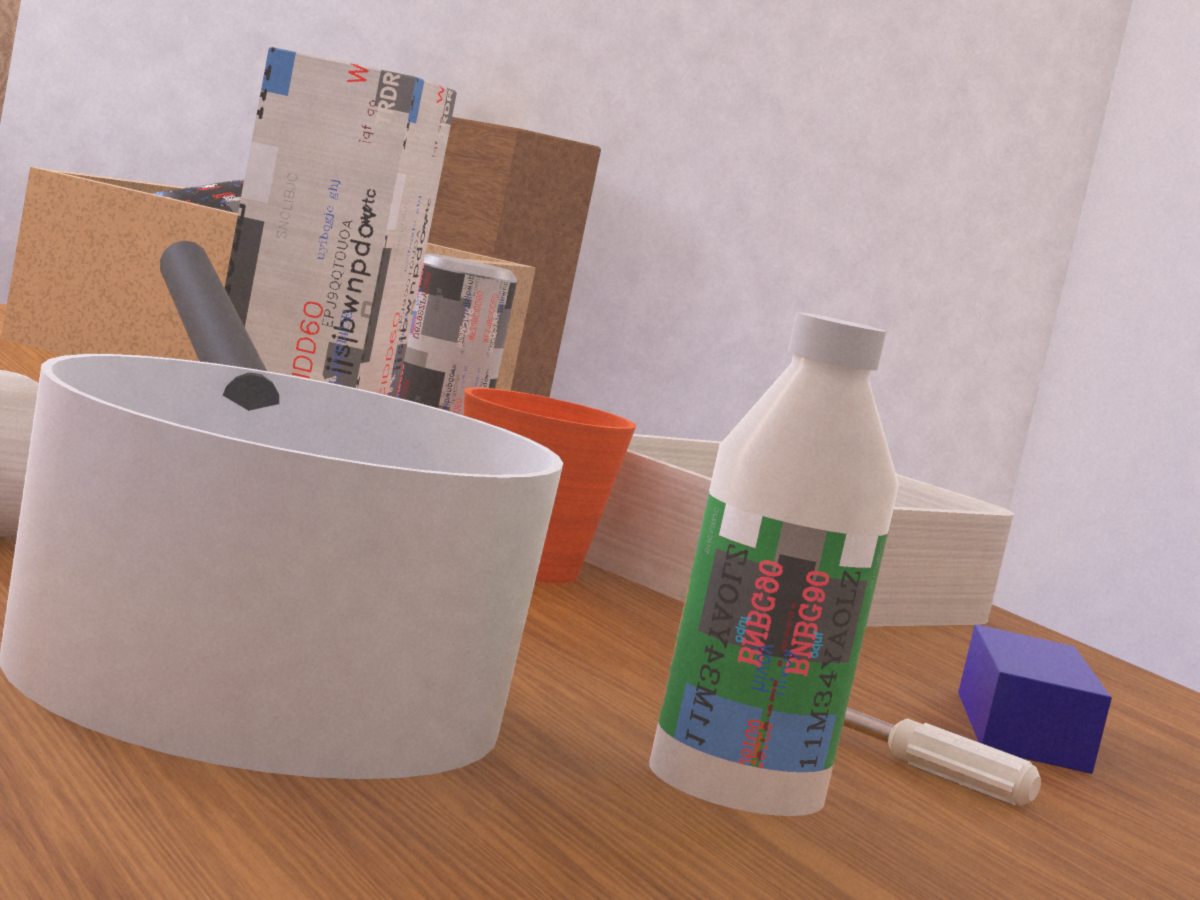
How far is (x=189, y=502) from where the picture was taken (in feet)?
1.802

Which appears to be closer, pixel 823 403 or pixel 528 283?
pixel 823 403

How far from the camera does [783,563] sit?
61.1cm

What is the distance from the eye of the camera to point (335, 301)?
86.1 cm

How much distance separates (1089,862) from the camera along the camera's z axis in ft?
2.119

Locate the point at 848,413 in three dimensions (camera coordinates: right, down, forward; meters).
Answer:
(0.080, -0.012, 0.617)

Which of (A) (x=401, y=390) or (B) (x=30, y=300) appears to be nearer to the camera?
(A) (x=401, y=390)

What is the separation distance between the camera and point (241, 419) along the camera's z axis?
704mm

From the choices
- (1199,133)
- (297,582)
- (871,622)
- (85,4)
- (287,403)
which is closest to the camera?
(297,582)

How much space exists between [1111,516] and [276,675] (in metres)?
3.573

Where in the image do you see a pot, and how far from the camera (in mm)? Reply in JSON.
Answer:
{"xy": [269, 558], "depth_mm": 550}

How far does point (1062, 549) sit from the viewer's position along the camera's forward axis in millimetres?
4055

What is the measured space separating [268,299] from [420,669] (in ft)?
1.096

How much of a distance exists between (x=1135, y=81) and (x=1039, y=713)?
351.4 centimetres

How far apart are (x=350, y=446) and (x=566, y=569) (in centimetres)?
22.2

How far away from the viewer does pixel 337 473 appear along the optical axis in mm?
549

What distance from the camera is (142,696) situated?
0.560 m

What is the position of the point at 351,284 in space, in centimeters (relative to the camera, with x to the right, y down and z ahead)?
(-11.1, -7.4, 85.9)

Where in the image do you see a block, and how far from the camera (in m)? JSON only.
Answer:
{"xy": [1033, 699], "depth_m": 0.764}
